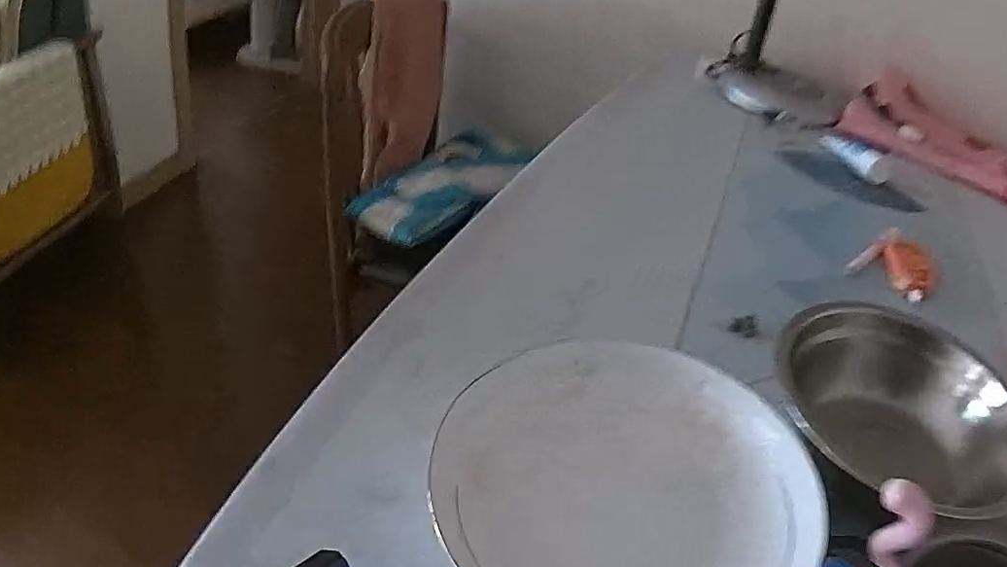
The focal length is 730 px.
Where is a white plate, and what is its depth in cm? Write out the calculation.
Position in the image: (625, 500)
Opposite edges: (429, 489), (826, 515)
Size in the image = √((826 - 429)² + (515 - 489)²) = 398 px
Actual size ≈ 20.2 cm
Depth = focal length · actual size / size in the image = 730 · 20.2 / 398 = 37.1 cm
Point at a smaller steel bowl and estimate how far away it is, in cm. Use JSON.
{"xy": [885, 390], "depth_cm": 49.1}
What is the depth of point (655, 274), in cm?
56.3
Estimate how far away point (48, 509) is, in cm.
109.0
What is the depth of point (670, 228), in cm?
62.6
